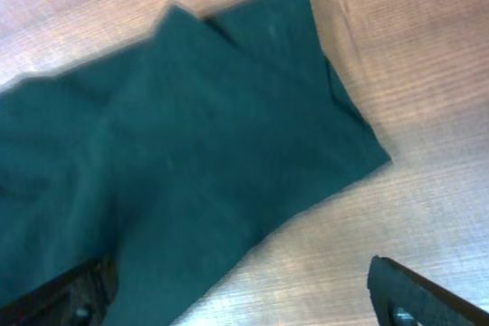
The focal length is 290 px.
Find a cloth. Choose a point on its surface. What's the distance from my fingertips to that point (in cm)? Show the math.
Where the fingertips would meet: pixel (242, 269), depth ~ 9.5 cm
Cloth: pixel (146, 158), depth ~ 18.8 cm
Forward = object depth - fingertip depth = 18.8 - 9.5 = 9.3 cm
Right of the fingertips ~ -6.2 cm
Down from the fingertips ~ -3.7 cm
Straight-line distance = sqrt(forward**2 + right**2 + down**2) = sqrt(9.3**2 + (-6.2)**2 + (-3.7)**2) = 11.8 cm
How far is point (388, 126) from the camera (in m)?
0.164
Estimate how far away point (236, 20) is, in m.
0.190
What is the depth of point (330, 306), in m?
0.159
